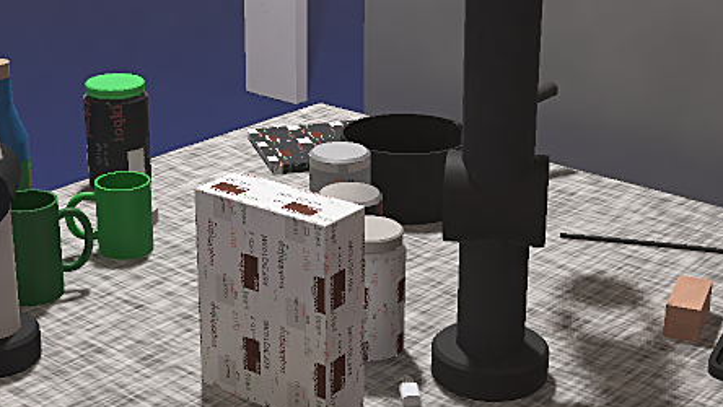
Input: Less than 100 cm from the camera: is that where the jar at (116, 126) is?
Output: Nope
Input: how much farther is the surface at (106, 152) compared to the surface at (311, 349)
I need it in centimetres. Number only.
Output: 55
Input: need distance the jar at (116, 126) to the surface at (90, 88)
I need it in centimetres. Number only.
Output: 6
Input: So is the surface at (375, 129) further from the camera than 81 cm, would you say?
Output: Yep
Input: which is deeper the surface at (473, 231) or the surface at (90, 88)
Output: surface at (90, 88)
Input: Let me know the depth of the surface at (232, 212). I need it in centimetres. Number only.
Output: 121
Input: So how far away from us is the surface at (284, 332) in this picture in centimetres? Number only.
Output: 122
